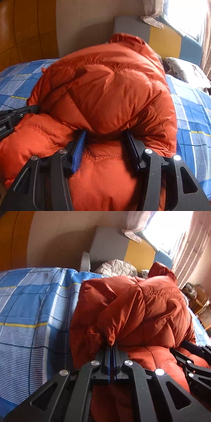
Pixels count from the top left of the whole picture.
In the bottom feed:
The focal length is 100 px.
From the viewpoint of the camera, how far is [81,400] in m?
0.039

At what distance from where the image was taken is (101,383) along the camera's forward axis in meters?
0.064

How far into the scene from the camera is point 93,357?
0.358 feet

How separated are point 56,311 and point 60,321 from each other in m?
0.033

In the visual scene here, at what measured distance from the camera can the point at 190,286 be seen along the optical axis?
1.455m

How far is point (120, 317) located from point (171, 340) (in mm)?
75

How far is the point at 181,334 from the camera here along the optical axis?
114 millimetres

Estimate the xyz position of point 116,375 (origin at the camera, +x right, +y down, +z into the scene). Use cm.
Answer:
(0.8, 4.6, 6.8)

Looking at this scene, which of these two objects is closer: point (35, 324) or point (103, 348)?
point (103, 348)

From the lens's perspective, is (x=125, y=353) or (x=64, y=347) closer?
(x=125, y=353)

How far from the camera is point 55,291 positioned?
26.0 cm

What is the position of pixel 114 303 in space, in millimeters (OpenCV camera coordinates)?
(10, -15, 112)

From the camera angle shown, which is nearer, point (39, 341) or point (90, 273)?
point (39, 341)

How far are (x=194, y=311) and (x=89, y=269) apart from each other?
6.650 ft

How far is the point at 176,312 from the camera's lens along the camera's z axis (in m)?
0.109

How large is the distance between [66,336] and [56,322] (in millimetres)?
39

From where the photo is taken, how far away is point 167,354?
9.5 cm
